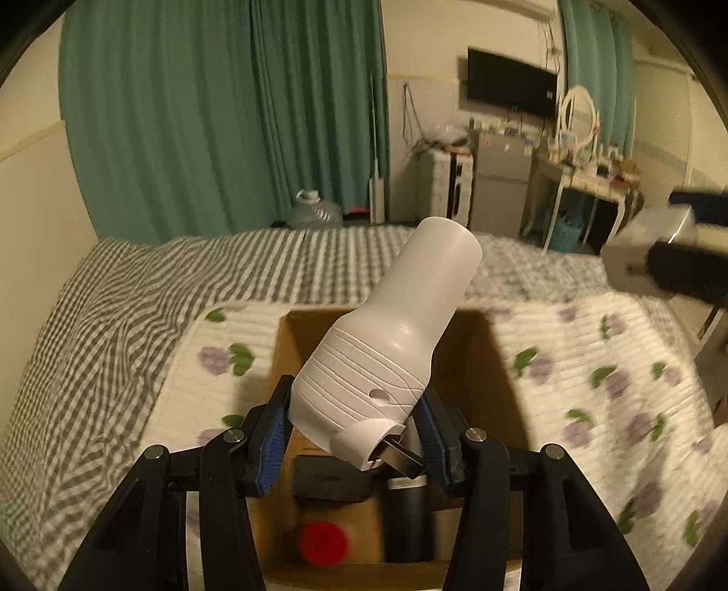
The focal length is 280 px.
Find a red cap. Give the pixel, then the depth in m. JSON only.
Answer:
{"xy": [323, 543], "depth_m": 0.141}

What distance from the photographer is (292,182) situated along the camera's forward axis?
6.621 feet

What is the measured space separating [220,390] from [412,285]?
268 millimetres

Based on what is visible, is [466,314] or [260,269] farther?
[260,269]

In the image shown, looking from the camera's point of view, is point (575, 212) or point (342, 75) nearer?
point (342, 75)

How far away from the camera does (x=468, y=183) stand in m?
1.488

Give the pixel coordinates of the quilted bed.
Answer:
[592, 364]

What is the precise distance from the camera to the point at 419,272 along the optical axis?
0.339ft

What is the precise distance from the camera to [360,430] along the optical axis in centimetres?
8.0

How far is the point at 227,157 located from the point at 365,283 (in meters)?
1.428

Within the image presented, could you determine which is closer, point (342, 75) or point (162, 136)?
point (162, 136)

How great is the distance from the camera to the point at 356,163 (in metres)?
1.915

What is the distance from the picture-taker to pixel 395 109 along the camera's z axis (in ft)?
5.131

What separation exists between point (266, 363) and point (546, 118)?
2.339 metres

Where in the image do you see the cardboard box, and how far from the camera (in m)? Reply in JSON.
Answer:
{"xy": [492, 346], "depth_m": 0.215}

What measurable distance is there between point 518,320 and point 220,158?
155.4cm

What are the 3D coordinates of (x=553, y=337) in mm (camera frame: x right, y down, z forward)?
(287, 38, 324)

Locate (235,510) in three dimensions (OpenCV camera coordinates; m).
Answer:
(-0.026, 0.045, 0.047)

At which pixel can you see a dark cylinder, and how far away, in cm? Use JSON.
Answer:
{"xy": [407, 518], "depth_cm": 19.3}

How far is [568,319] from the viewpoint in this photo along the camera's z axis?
0.337 meters

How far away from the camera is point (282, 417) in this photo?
0.299 ft
